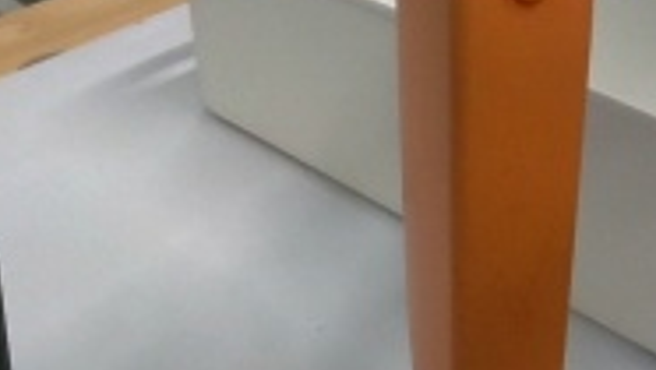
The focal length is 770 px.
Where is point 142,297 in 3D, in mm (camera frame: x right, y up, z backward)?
(-70, -43, -286)

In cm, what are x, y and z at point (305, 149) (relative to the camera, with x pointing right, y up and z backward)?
(-1.0, 1.5, -34.3)

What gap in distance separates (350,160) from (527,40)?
25.7cm

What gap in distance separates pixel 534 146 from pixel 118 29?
0.455 m

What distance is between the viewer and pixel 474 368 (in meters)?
0.079

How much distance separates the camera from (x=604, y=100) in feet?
0.778

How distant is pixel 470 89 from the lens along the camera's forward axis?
2.79 inches

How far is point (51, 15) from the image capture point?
0.499 m

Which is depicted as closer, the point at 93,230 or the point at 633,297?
the point at 633,297

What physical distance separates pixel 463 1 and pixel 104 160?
30.4 centimetres

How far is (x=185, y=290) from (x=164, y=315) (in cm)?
1.5

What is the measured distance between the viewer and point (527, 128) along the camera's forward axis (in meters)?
0.072

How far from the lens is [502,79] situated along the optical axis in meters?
0.071

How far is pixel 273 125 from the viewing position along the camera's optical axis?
1.148ft

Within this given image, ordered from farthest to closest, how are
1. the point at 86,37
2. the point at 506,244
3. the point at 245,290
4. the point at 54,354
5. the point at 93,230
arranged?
the point at 86,37
the point at 93,230
the point at 245,290
the point at 54,354
the point at 506,244

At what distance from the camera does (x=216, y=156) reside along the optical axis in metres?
0.358

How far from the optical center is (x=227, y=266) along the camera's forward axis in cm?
30.2

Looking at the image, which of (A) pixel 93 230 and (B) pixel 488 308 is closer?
(B) pixel 488 308

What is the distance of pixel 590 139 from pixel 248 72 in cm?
15.6

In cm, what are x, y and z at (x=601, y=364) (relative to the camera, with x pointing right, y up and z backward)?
(9.9, -6.5, -27.4)

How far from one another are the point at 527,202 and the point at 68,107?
1.131ft

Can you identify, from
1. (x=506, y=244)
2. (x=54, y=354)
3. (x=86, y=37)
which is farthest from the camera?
(x=86, y=37)

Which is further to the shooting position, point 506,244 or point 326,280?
point 326,280
